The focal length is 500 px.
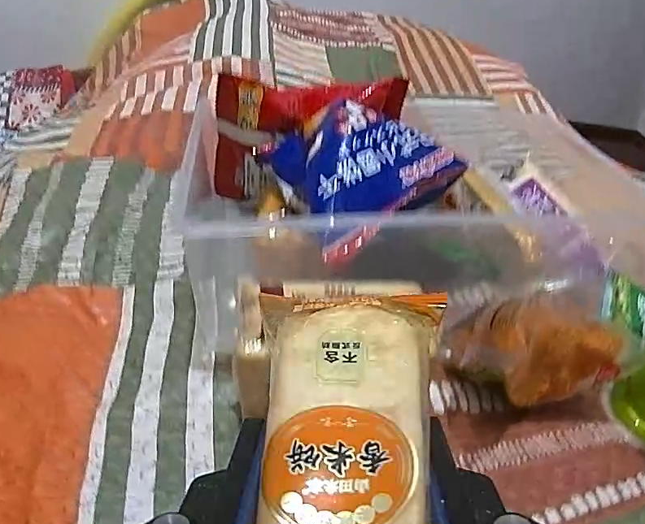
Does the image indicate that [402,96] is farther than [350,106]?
Yes

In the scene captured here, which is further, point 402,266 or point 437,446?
point 402,266

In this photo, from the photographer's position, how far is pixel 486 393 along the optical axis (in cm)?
21.9

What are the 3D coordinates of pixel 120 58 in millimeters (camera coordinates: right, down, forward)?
(-317, -324, 696)

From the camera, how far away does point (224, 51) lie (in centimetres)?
57.3

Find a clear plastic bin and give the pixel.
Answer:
[261,237]

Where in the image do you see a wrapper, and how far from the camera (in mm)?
(538,351), 182 mm

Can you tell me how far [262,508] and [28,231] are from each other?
0.281 metres

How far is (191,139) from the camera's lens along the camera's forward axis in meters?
0.251

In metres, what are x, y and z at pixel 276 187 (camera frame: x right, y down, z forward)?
(-0.025, -0.042, 0.275)

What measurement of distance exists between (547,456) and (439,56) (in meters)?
0.663

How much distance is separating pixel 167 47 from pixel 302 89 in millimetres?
411

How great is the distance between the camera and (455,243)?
20.5 cm

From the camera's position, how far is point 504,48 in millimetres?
1687

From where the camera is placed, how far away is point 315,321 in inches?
4.63

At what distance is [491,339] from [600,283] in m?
0.096

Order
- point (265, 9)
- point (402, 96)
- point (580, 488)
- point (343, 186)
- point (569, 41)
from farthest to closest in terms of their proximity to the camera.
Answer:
1. point (569, 41)
2. point (265, 9)
3. point (402, 96)
4. point (343, 186)
5. point (580, 488)

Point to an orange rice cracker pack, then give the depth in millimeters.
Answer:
(343,432), 95 millimeters

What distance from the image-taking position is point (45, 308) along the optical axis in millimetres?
252

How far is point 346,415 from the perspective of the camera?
3.89 inches
